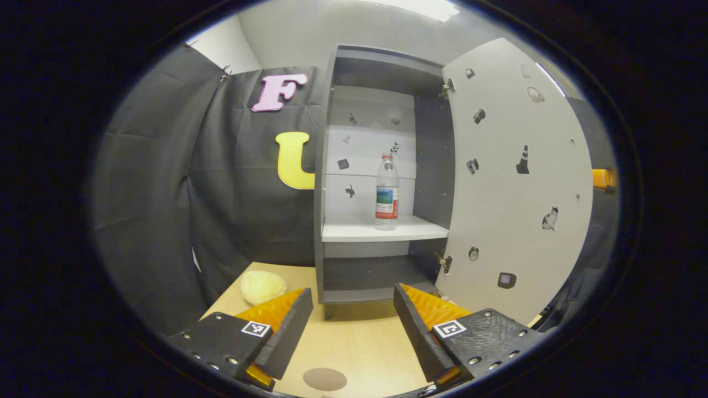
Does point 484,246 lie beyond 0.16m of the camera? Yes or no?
Yes.
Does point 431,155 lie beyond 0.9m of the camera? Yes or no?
No.
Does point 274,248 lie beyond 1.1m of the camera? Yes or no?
No.
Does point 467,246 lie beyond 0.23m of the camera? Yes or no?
Yes.
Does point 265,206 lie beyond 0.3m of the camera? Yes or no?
Yes.
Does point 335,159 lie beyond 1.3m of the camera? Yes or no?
No.
